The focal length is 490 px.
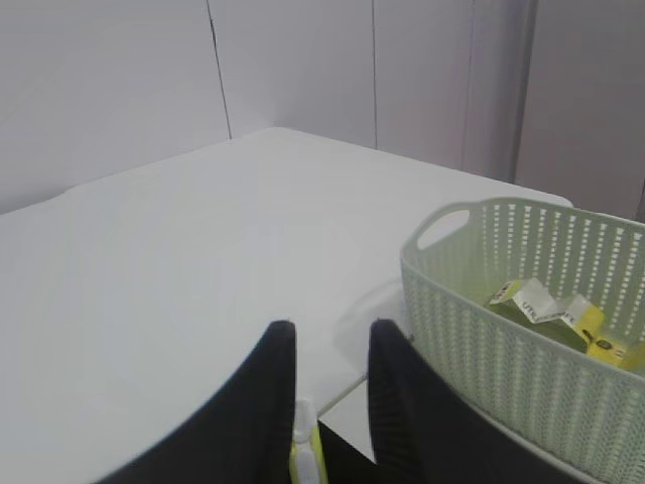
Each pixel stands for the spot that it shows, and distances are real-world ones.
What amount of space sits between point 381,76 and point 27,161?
76.4 cm

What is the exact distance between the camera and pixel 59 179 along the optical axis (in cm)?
76.4

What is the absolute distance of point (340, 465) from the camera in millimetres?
204

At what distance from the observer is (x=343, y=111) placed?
1.120 metres

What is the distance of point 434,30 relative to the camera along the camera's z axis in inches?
49.08

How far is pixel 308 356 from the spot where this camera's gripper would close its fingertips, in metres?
0.289

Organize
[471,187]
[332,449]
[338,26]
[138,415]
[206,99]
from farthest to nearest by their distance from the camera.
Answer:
[338,26], [206,99], [471,187], [138,415], [332,449]

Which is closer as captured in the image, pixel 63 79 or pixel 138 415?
pixel 138 415

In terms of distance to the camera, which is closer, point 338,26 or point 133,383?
point 133,383

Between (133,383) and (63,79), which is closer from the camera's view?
(133,383)

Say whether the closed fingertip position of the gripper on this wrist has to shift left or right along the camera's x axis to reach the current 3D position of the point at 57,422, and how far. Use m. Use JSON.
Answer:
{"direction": "left", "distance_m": 0.191}

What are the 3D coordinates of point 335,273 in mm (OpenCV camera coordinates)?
(12, 49, 503)

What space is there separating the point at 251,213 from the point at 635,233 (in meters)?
0.426

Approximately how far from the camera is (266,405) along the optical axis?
0.266ft

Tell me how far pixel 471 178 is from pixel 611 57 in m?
1.002

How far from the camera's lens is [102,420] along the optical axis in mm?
356

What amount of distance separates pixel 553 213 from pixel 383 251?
18.5 centimetres

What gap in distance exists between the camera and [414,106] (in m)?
1.288

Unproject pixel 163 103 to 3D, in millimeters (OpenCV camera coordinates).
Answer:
(-267, -205, 836)

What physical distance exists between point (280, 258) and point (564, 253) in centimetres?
27.6

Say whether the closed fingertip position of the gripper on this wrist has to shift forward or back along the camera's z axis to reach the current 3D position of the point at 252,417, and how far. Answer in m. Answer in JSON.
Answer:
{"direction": "back", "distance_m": 0.043}

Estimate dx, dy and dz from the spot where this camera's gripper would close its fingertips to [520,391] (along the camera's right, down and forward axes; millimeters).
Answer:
(112, 65, 169)

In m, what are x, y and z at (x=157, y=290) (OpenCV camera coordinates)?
(-0.165, 0.065, 0.497)

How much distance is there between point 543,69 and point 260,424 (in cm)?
166.7

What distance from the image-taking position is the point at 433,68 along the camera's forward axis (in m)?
1.292

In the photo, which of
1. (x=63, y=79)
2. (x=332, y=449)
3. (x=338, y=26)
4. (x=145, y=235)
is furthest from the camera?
(x=338, y=26)

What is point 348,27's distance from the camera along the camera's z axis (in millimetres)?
1056
